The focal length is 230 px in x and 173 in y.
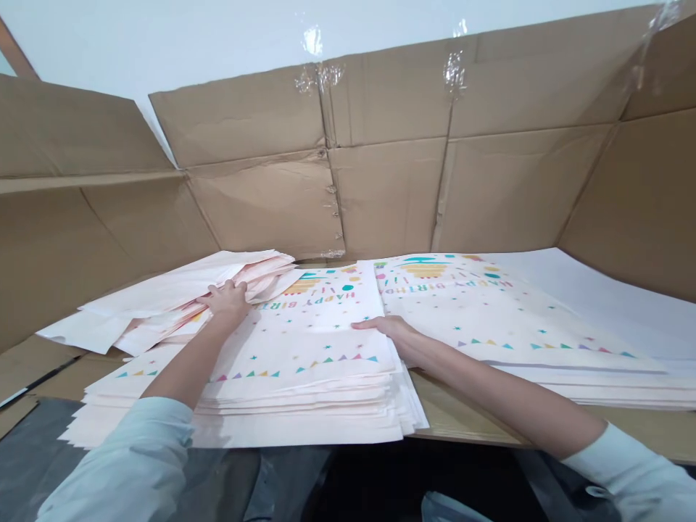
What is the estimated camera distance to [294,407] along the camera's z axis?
0.25 meters

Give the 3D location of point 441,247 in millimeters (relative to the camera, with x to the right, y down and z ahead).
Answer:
(298, -60, 757)

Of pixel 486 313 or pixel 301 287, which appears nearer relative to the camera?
pixel 486 313

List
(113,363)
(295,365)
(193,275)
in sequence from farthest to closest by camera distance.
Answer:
(193,275) > (113,363) > (295,365)

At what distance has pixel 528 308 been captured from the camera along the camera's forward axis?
0.44m

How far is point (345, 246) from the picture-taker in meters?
0.77

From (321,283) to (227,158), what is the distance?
529mm

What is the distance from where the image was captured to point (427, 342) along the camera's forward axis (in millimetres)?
307

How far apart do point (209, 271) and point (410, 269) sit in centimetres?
54.7

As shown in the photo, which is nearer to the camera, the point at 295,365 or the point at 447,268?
the point at 295,365

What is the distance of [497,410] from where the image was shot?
9.98 inches

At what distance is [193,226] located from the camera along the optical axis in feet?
2.31

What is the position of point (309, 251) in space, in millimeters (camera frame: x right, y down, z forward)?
(-134, -44, 769)

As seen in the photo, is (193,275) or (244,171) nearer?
(193,275)

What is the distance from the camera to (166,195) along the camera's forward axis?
23.94 inches

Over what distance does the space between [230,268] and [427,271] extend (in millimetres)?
532

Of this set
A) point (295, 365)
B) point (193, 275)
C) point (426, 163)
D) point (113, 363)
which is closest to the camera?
point (295, 365)

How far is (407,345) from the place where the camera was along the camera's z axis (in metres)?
0.31

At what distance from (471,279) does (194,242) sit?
0.84m

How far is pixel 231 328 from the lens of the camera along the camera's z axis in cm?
36.6

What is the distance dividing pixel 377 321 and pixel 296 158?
0.58 metres

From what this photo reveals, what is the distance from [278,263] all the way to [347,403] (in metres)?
0.51

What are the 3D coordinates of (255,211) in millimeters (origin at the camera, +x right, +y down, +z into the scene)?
(-295, -208, 691)
